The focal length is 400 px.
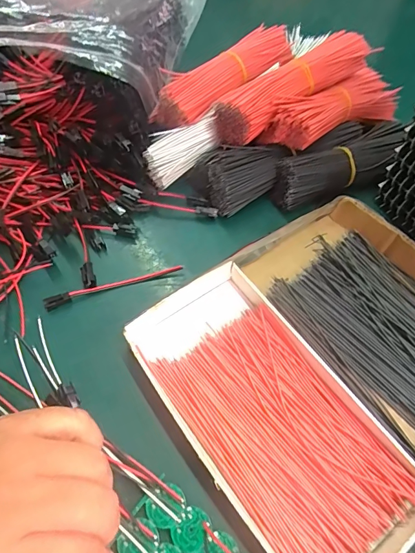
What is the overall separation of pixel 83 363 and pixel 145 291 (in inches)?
2.65

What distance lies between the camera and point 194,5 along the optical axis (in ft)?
1.260

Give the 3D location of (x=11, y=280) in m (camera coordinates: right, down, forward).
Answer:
(-0.143, 0.003, 0.293)

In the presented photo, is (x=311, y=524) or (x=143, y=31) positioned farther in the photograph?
(x=143, y=31)

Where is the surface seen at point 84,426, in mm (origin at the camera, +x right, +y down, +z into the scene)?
(-64, 78, 208)

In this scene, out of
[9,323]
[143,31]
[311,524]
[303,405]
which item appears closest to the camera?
[311,524]

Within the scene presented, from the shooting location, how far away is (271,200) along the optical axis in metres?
0.345

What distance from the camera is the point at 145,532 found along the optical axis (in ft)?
0.709

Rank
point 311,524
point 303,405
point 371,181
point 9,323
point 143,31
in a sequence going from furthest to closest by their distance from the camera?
point 371,181, point 143,31, point 9,323, point 303,405, point 311,524

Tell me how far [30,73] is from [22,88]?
2.3cm

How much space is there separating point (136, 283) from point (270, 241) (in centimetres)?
10.6

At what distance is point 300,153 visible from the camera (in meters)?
0.325

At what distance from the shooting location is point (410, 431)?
0.810ft

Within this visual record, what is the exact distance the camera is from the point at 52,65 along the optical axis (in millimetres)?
353

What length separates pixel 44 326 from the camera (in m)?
0.287

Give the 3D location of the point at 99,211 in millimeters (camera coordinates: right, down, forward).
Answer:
(-88, -53, 328)

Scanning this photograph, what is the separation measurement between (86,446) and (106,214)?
0.615 feet

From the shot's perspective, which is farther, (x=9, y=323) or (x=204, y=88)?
(x=204, y=88)

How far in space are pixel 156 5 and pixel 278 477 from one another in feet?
1.204

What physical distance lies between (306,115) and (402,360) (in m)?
0.190

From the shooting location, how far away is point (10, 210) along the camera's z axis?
1.023 feet

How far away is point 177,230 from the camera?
1.094 feet
